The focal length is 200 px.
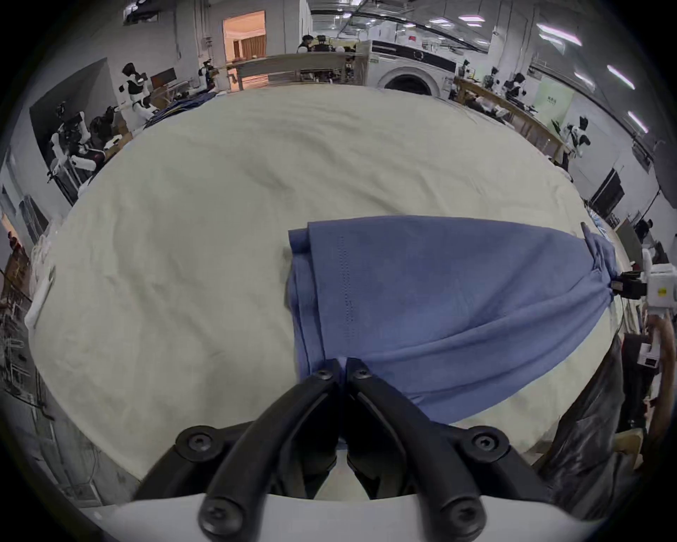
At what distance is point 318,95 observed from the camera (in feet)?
1.35

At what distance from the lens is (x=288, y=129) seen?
0.875 ft

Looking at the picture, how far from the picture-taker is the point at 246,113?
1.077 feet

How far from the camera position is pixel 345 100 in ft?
1.26

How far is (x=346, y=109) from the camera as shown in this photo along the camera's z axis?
34.1 centimetres

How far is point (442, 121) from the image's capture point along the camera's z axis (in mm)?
386

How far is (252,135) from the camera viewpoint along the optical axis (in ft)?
0.84

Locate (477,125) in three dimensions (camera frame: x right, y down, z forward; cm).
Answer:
(47.4, -49.9, 45.4)

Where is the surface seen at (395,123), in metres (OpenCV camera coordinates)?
(0.109, -0.289, 0.313)

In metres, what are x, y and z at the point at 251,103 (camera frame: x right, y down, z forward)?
(-0.236, -0.453, 0.382)

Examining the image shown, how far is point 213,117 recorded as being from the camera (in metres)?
0.33

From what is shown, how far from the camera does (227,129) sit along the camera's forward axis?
0.911 feet
